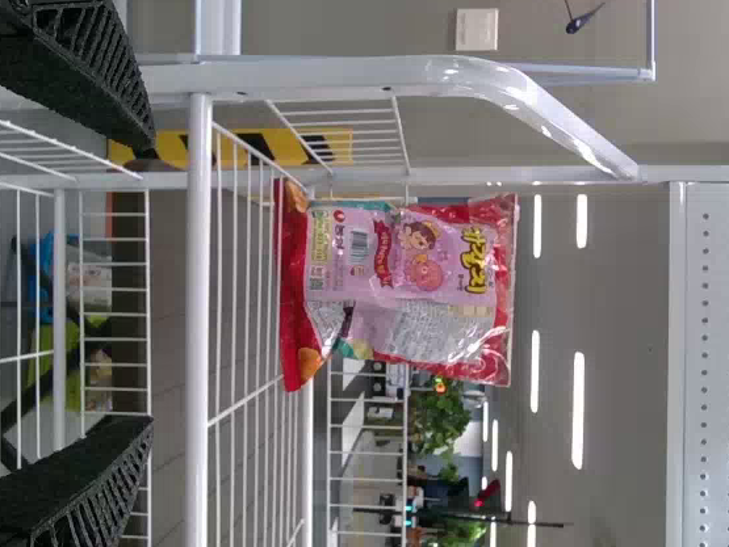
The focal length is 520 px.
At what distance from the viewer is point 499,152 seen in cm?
149.7

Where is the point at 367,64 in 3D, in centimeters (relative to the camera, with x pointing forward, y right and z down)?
(24.5, 0.1, -9.9)

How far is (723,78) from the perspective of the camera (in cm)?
139.9

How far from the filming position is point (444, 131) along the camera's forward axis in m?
1.497

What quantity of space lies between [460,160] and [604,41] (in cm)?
50.5

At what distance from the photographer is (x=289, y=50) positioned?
5.050 ft

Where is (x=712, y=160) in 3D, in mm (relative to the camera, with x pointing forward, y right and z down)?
(1499, 1016, -330)

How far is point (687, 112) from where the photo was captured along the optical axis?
1.411 m

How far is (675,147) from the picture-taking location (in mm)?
1416

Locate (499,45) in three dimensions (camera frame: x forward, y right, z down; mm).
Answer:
(1463, 383, -648)

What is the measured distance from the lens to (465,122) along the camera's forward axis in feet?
4.876

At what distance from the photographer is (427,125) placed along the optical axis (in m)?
1.502

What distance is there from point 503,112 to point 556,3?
1.074 ft

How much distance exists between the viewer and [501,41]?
146.2 cm

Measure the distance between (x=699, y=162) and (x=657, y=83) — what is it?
0.277m
